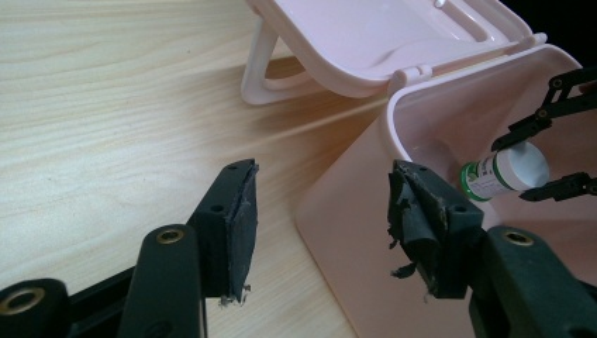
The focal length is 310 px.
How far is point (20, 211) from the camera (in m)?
0.17
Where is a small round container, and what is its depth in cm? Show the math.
Pixel: (513, 171)
Endpoints: (496, 153), (510, 190)
Span in pixels = √((510 − 496)² + (190 − 153)²) = 40 px
True span ≈ 3.2 cm
Distance = focal length × true span / span in pixels = 310 × 3.2 / 40 = 24.8 cm
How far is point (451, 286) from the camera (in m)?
0.08
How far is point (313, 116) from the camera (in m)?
0.28
